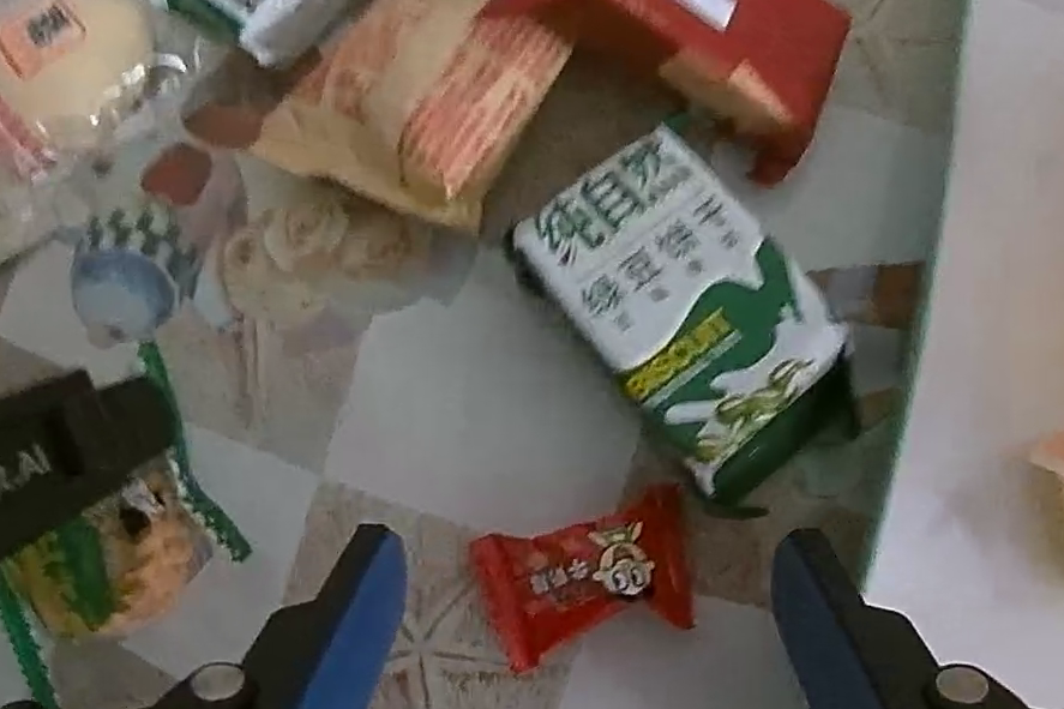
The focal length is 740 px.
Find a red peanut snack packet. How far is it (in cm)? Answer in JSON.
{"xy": [558, 584], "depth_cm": 13.5}
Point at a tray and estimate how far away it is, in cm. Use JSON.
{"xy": [1025, 350], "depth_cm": 15.1}
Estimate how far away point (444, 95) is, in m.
0.153
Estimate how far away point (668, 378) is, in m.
0.133
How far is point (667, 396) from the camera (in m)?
0.132
